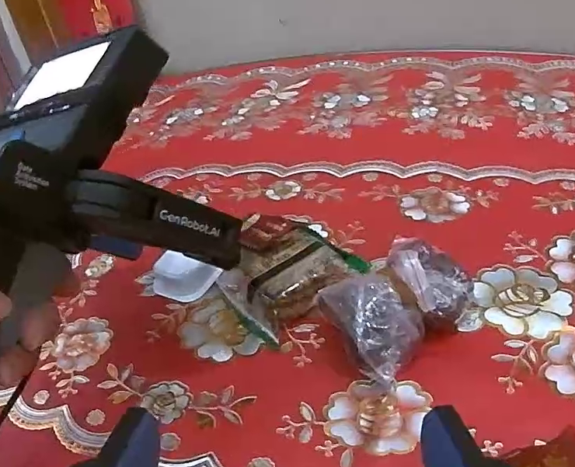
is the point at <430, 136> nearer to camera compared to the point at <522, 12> yes
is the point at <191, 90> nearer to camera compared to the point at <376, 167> no
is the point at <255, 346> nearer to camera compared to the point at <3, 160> no
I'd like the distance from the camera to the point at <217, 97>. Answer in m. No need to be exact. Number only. 0.60
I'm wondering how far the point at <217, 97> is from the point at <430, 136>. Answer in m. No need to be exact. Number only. 0.31
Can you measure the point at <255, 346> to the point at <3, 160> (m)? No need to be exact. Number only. 0.16
